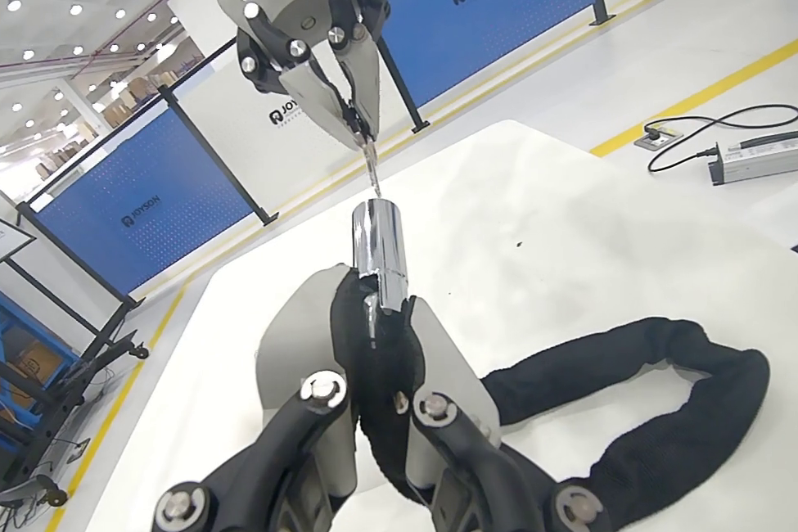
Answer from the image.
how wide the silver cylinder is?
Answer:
Approx. 1.7 centimeters
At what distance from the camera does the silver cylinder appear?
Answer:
Approx. 12.9 centimeters
